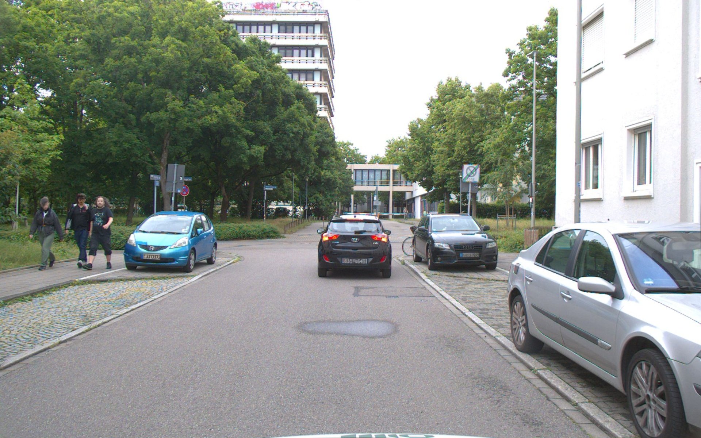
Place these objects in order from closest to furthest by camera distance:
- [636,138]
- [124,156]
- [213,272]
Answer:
1. [636,138]
2. [213,272]
3. [124,156]

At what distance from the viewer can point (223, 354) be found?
6.48 meters

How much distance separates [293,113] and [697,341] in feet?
118

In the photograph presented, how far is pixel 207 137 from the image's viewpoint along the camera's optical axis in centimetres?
4073

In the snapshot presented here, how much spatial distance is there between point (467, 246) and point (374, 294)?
4513mm

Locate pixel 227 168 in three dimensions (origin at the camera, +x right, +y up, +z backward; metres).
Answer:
(-8.73, 3.04, -39.93)

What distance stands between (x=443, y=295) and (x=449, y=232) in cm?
480

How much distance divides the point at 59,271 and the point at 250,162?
80.6 feet

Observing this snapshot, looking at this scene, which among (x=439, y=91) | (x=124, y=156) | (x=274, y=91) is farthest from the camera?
(x=439, y=91)

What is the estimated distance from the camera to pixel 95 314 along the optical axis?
31.3ft

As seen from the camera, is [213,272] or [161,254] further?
[213,272]

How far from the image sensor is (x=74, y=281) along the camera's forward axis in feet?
41.5

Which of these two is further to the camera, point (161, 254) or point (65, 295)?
point (161, 254)

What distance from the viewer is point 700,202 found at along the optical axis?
1093 cm

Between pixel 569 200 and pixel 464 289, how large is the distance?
6.54 metres

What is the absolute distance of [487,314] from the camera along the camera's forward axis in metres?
9.01

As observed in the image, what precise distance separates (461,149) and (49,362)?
1856 inches

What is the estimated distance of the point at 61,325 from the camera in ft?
27.8

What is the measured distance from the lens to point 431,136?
182 ft

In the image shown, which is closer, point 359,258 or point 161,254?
point 359,258

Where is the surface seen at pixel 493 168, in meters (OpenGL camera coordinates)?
(11.86, 3.86, -50.90)

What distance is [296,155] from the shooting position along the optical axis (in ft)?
129

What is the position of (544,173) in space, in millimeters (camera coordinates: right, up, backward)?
(16572, 3474, -51872)
